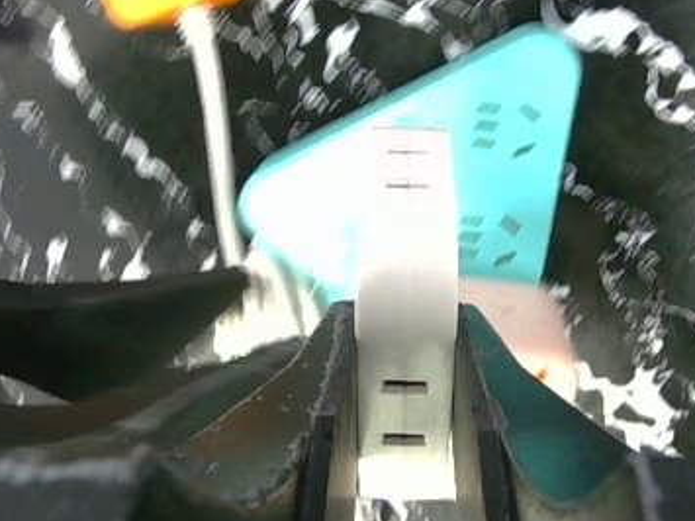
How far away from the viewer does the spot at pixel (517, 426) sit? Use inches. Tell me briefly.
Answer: Looks like 3 in.
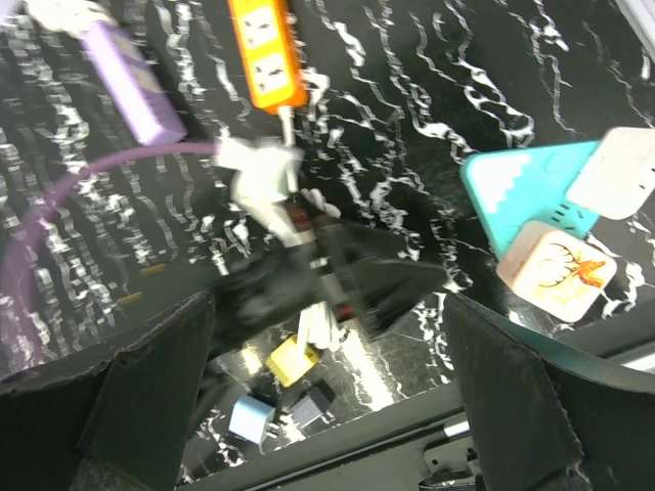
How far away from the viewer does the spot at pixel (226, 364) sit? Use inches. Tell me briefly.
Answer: Looks like 20 in.
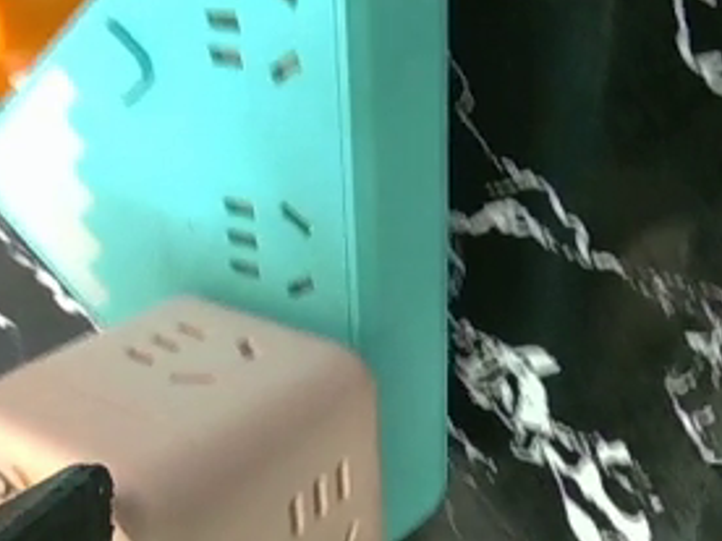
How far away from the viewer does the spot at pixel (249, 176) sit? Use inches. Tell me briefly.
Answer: Looks like 8 in.
